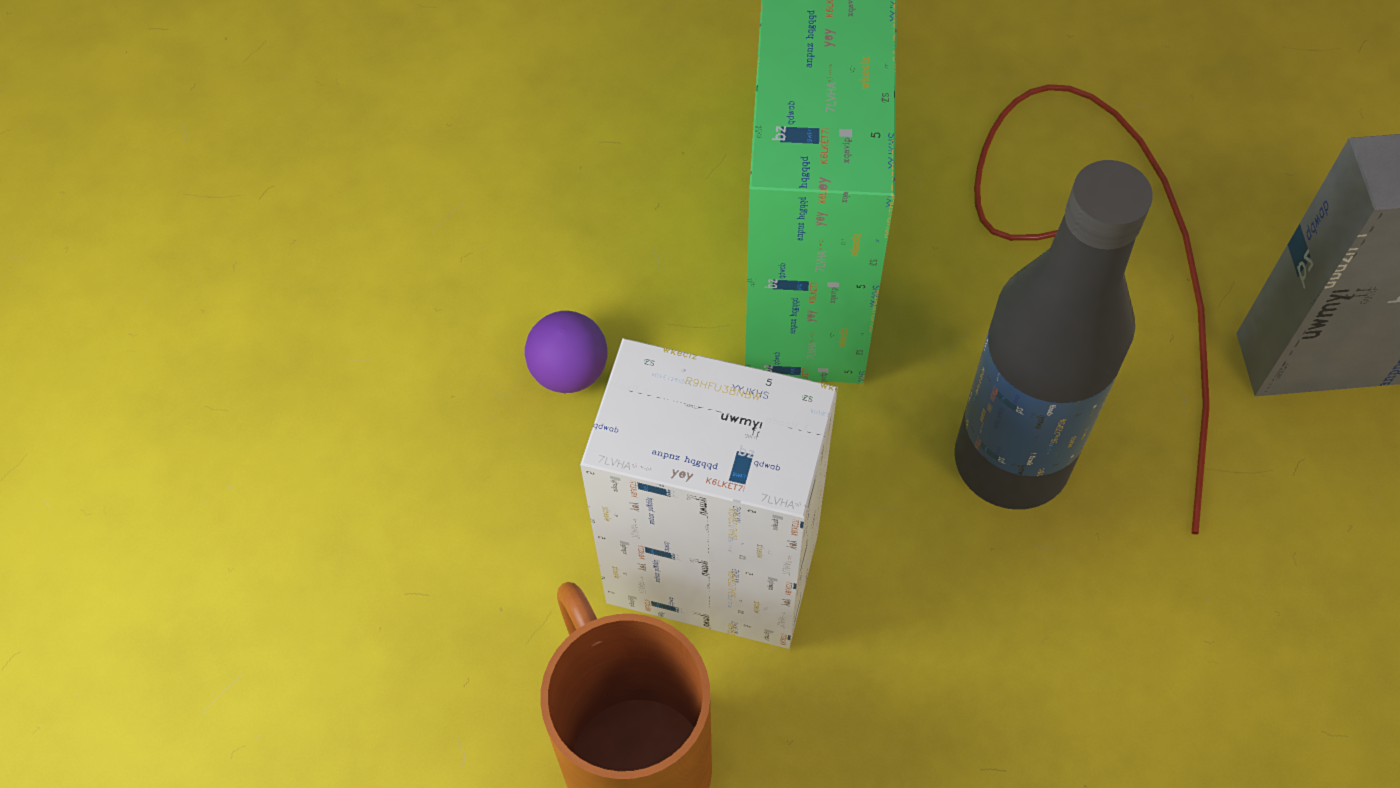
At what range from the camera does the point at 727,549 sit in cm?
65.9

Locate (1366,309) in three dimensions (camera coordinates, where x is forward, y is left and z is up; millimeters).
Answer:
(738, -316, 40)

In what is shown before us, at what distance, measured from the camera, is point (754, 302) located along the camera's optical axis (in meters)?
0.752

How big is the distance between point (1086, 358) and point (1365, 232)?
140mm

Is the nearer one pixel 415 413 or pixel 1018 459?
pixel 1018 459

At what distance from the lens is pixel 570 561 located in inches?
30.40

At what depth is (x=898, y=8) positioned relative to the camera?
0.938 m

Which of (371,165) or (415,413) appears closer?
(415,413)

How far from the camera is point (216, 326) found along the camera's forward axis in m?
0.839

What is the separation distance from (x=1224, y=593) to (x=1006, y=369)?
0.595ft

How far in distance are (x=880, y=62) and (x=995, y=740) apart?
0.318m

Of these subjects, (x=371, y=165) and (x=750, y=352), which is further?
(x=371, y=165)

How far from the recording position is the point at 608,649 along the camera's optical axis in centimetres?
66.5

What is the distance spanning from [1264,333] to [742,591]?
0.307 metres

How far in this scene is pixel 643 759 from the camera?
2.365 ft

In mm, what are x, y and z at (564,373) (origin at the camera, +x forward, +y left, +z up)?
(786, 69, 10)

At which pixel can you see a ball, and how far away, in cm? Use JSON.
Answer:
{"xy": [566, 351], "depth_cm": 78.3}

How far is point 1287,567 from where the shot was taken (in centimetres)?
76.6
